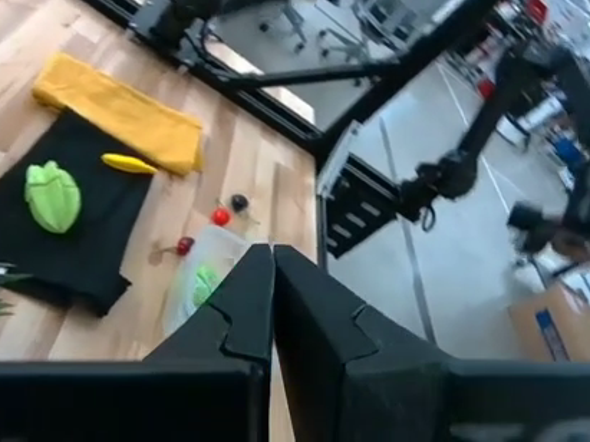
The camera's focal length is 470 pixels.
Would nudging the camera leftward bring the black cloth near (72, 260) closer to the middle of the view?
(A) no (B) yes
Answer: (B) yes
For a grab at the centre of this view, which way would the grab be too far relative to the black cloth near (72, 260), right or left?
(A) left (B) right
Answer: (B) right
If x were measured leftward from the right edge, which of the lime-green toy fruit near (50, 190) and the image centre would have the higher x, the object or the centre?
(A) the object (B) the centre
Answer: (A) the object
